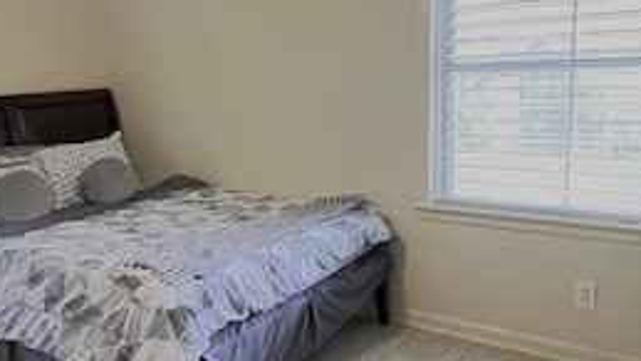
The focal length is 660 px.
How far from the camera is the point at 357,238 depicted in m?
3.11

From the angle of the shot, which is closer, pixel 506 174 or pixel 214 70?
pixel 506 174

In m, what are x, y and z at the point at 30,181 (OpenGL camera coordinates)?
(-1.50, -0.01, -3.27)

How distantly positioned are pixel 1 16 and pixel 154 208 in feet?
5.16

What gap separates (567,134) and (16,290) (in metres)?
2.40

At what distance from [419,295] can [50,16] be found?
282 centimetres

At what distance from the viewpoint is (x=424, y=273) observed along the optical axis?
3.38 m

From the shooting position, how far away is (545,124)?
2.97 meters

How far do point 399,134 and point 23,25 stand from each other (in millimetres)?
2405

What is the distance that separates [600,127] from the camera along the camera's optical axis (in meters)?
2.84

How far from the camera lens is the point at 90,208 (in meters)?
3.46

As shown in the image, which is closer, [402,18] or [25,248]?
[25,248]

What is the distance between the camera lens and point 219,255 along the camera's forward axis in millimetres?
2524

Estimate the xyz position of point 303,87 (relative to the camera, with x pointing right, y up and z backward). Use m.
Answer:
(-0.11, 0.49, -3.53)

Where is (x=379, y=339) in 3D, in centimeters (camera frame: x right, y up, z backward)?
(28, -80, -331)

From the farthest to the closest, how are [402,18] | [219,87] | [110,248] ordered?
1. [219,87]
2. [402,18]
3. [110,248]

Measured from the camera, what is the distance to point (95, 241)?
2800mm

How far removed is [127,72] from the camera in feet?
13.9

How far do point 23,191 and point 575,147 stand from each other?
8.54 ft

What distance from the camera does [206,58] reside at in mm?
3862

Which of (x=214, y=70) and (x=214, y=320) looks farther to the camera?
(x=214, y=70)

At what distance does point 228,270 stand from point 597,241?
5.17ft

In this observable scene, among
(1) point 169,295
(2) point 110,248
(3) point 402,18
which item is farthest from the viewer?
(3) point 402,18
